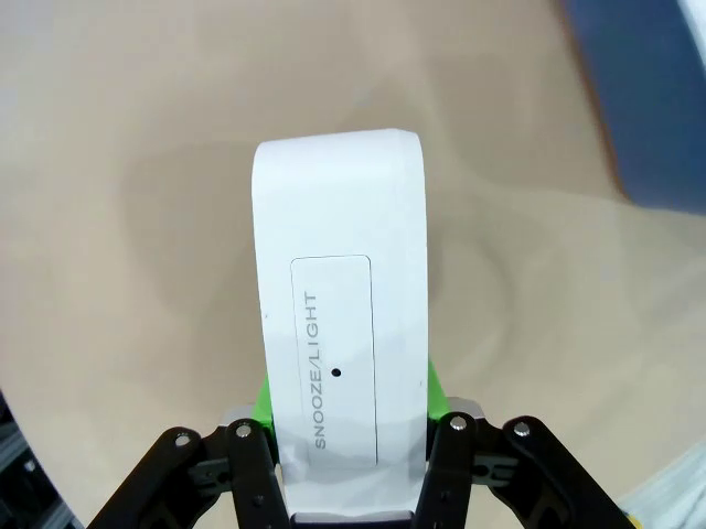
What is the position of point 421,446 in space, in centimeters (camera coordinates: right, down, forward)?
(2.1, 5.3, 11.2)

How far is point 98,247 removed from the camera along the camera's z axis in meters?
0.190

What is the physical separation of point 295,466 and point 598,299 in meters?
0.196

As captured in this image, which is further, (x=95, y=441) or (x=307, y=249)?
(x=95, y=441)

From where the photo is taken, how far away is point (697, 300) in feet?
0.706

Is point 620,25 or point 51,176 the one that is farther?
point 51,176

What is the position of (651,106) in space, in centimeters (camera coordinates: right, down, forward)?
(14.0, -7.7, 13.9)

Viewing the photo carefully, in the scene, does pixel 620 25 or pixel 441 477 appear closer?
pixel 441 477

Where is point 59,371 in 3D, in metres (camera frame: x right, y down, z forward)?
(-0.186, 0.064, 0.199)

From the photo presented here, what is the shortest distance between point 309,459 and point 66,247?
18.3 cm

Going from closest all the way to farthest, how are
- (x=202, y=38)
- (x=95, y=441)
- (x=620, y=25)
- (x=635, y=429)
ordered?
(x=620, y=25) < (x=202, y=38) < (x=95, y=441) < (x=635, y=429)

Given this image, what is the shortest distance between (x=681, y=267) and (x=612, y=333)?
0.076 m

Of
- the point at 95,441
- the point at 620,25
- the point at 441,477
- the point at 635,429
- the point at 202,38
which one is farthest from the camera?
the point at 635,429

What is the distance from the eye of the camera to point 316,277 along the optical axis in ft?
0.345

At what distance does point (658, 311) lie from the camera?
21.3cm

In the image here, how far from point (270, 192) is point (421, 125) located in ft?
0.375

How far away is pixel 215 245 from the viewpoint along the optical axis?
0.633 ft

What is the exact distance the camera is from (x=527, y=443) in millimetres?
95

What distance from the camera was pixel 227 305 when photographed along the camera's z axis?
0.198 m

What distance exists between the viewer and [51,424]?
204mm

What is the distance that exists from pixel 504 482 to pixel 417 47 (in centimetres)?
19.3

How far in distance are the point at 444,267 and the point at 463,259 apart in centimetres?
1.1

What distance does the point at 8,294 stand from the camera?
190 mm
